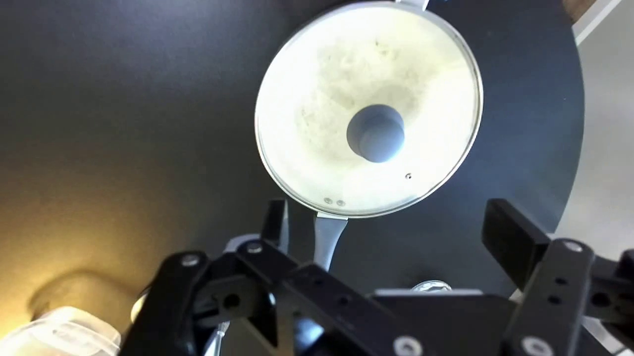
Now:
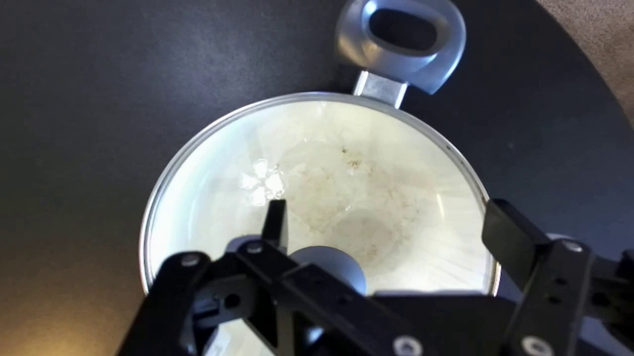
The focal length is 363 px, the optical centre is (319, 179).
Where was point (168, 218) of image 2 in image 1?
[267, 96]
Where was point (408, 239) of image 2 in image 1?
[419, 106]
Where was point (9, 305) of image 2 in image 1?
[130, 175]
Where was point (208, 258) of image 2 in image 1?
on the gripper
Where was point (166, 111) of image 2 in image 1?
[248, 17]
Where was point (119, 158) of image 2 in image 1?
[211, 56]
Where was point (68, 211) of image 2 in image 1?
[173, 100]
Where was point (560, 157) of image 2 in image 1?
[522, 42]
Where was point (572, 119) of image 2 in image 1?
[533, 13]
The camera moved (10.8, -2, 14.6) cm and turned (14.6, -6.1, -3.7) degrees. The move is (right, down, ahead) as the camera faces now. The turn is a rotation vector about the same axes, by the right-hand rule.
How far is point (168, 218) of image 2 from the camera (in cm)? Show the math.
Match in image 1: (267, 96)
Lens distortion: small
With the camera's turn undone = (267, 96) rotated by (-14.6, 6.1, 3.7) degrees = (309, 188)
Shift in x = 309 - 168 = 141 px
Pixels from centre = 309 - 319 = -10 px
Depth = (focal length × move right - pixels from centre × move ahead) / shift = (363 × 10.8 - (-10) × 14.6) / 141 = (3920.4 - (-146)) / 141 = 4066.4 / 141 = 28.8 cm
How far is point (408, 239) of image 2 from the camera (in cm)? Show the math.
Match in image 1: (419, 106)
Lens distortion: small
With the camera's turn undone = (419, 106) rotated by (-14.6, 6.1, 3.7) degrees = (462, 207)
Shift in x = 462 - 408 = 54 px
Pixels from centre = 462 - 319 = 143 px
Depth = (focal length × move right - pixels from centre × move ahead) / shift = (363 × 10.8 - 143 × 14.6) / 54 = (3920.4 - 2087.8) / 54 = 1832.6 / 54 = 33.9 cm
